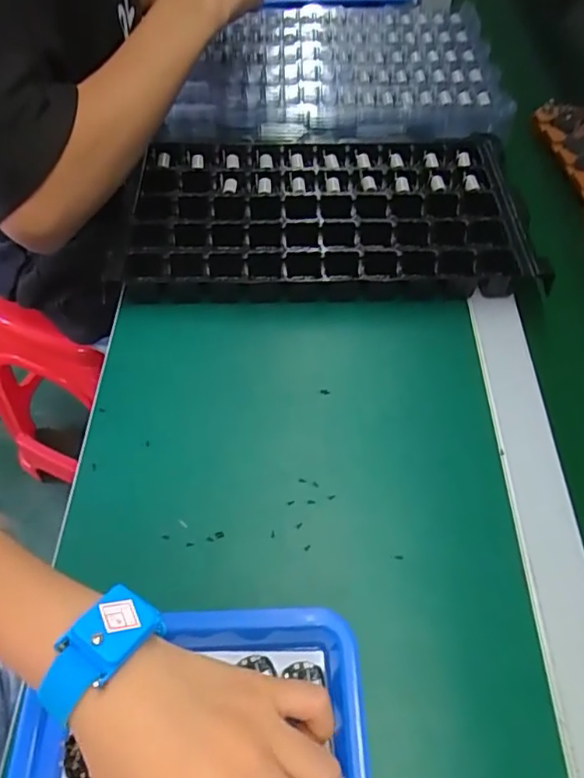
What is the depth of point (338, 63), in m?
0.619
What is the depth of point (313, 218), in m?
0.511
